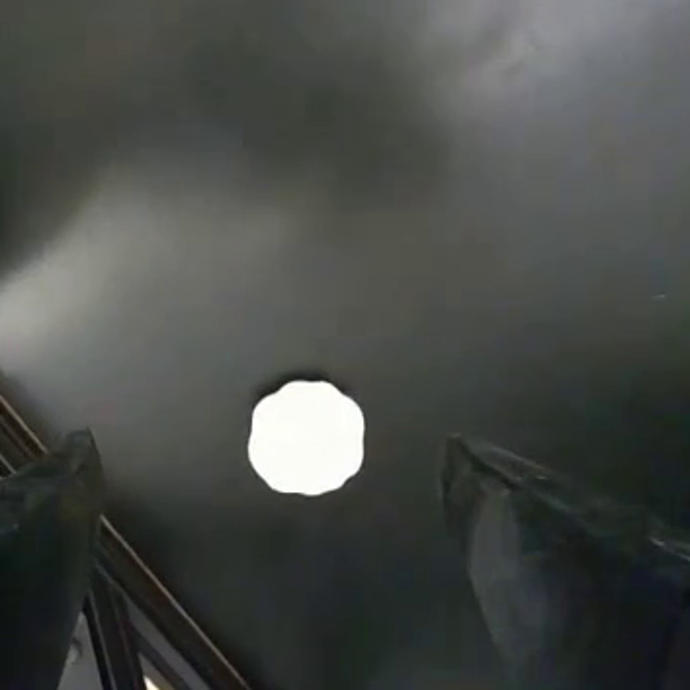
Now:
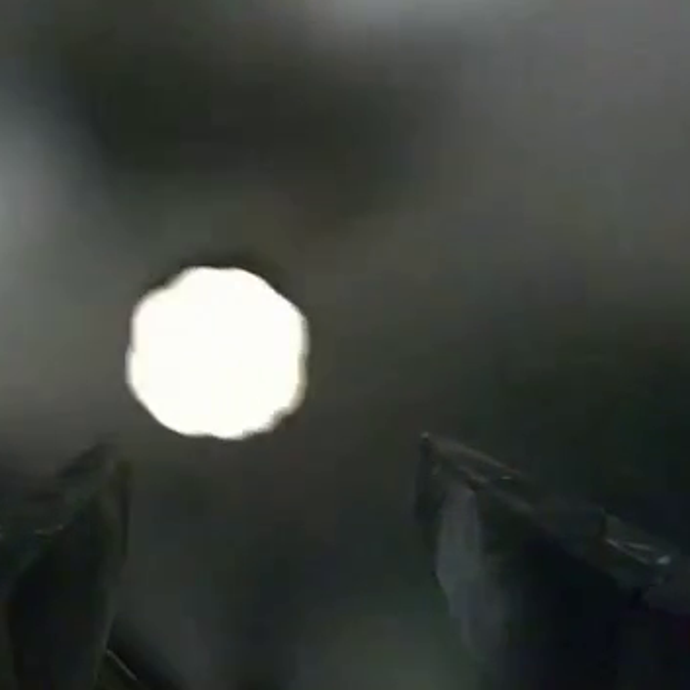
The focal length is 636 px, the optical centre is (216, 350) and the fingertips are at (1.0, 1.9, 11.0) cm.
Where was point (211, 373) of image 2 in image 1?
[302, 452]
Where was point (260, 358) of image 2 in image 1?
[333, 439]
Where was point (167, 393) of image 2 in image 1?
[272, 465]
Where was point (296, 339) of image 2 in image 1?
[357, 427]
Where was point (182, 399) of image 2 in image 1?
[283, 469]
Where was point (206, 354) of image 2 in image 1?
[298, 440]
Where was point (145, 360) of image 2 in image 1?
[261, 446]
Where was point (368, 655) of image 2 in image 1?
[425, 677]
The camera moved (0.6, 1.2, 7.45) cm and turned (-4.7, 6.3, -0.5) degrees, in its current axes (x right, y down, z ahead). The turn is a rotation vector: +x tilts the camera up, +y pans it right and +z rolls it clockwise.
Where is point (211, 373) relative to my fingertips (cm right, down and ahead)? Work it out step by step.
Same point in image 1: (302, 452)
Lens distortion: small
Corrected for the turn = (302, 452) rotated by (4.7, -6.3, 0.5) degrees = (230, 399)
Shift in y = 399 - 373 = 26 px
Pixels from centre = 399 - 350 = 49 px
Depth = (focal length · move down - pixels from centre · move ahead) / shift = (636 · 1.2 - 49 · 7.45) / 26 = (763.2 - 365.05) / 26 = 398.15 / 26 = 15.3 cm
Right of the camera = (x - centre x) · depth / focal length = (211 - 216) · 15.3 / 636 = -0.1 cm
Down from the camera = (y - centre y) · depth / focal length = (373 - 350) · 15.3 / 636 = 0.6 cm
From the fingertips = (right, down, depth) - fingertips = (-0.1, 0.6, 15.3) - (1.0, 1.9, 11.0) = (-1.1, -1.3, 4.3) cm
Between the fingers? no
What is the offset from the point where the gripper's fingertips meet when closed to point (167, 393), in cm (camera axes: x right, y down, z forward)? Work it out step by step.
Same point in image 1: (272, 465)
Lens distortion: small
Corrected for the turn = (272, 465) rotated by (4.7, -6.3, 0.5) degrees = (201, 412)
Shift in x = 201 - 167 = 34 px
Pixels from centre = 201 - 216 = -15 px
Depth = (focal length · move right - pixels from centre · move ahead) / shift = (636 · 0.6 - (-15) · 7.45) / 34 = (381.6 - (-111.75)) / 34 = 493.35 / 34 = 14.5 cm
Right of the camera = (x - centre x) · depth / focal length = (167 - 216) · 14.5 / 636 = -1.1 cm
Down from the camera = (y - centre y) · depth / focal length = (393 - 350) · 14.5 / 636 = 1.0 cm
From the fingertips = (right, down, depth) - fingertips = (-1.1, 1.0, 14.5) - (1.0, 1.9, 11.0) = (-2.1, -0.9, 3.5) cm
Between the fingers? no
